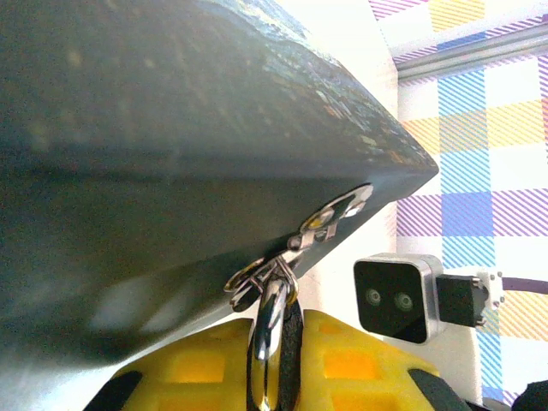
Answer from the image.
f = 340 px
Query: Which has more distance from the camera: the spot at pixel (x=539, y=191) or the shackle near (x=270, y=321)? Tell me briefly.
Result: I think the spot at pixel (x=539, y=191).
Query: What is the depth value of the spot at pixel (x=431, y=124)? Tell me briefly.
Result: The spot at pixel (x=431, y=124) sits about 73.1 cm away.
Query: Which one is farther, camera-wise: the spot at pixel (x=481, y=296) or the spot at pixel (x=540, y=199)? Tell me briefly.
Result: The spot at pixel (x=540, y=199) is farther.
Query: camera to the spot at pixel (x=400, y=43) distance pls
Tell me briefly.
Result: The depth is 70.1 cm.
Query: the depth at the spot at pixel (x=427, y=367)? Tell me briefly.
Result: About 6.4 cm.
